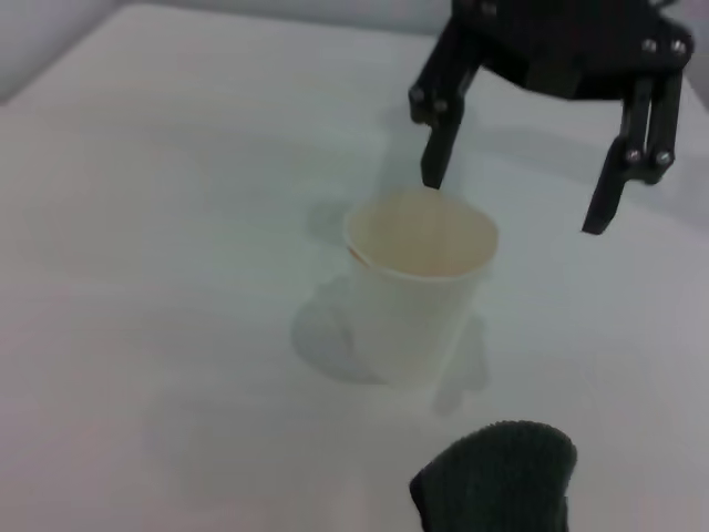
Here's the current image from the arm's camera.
The length of the cup at column 422, row 248 is about 9.6 centimeters.
The photo places the cup at column 422, row 248 at a depth of 33.9 centimeters.
